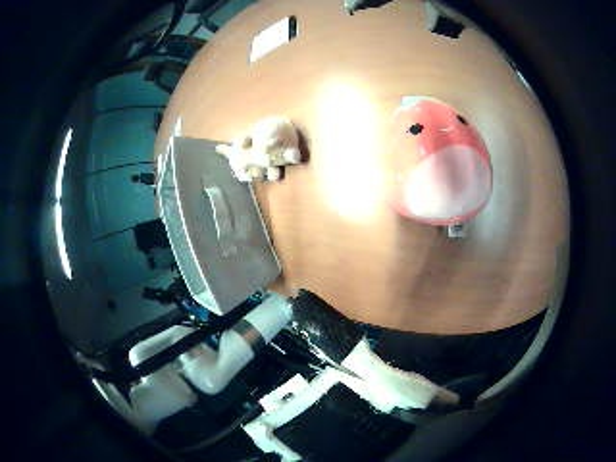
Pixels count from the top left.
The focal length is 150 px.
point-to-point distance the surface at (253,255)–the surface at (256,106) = 321 millimetres.
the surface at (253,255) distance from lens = 272 millimetres.
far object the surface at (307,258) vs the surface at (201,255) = The surface at (307,258).
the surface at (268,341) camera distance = 305 millimetres.
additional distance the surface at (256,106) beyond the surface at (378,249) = 47 millimetres.
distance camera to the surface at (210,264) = 200 millimetres.
